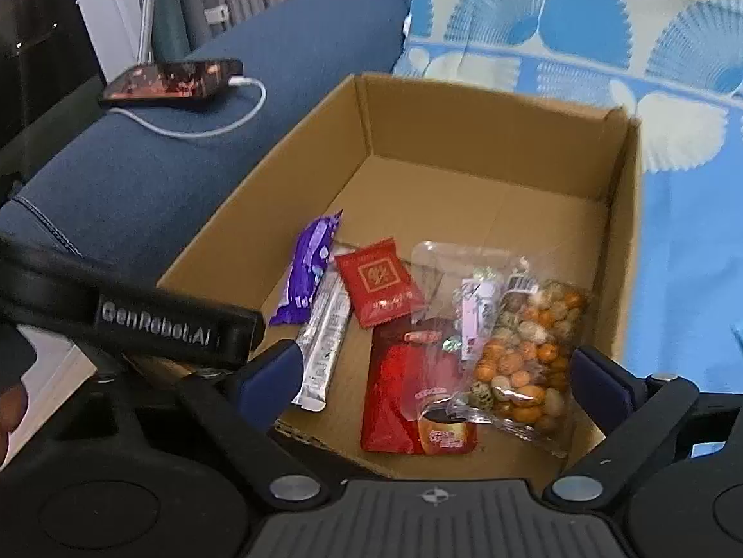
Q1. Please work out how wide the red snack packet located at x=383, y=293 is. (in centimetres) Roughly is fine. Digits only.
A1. 5

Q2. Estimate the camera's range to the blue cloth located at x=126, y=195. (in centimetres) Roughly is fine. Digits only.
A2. 33

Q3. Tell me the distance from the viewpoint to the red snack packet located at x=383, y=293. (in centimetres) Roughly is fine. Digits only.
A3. 38

